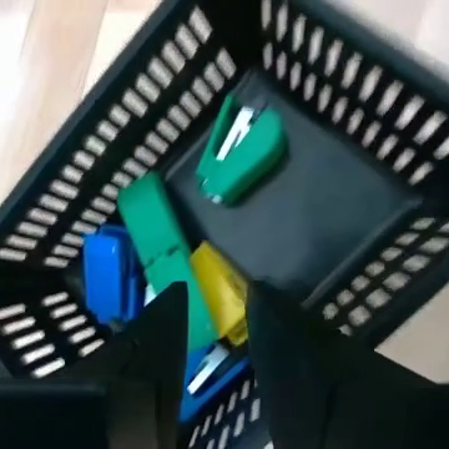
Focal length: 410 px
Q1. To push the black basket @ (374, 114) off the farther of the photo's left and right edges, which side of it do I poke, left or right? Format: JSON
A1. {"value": "right"}

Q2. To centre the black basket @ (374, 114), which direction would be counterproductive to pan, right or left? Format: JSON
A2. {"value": "left"}

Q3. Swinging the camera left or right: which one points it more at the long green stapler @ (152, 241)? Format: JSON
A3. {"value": "left"}

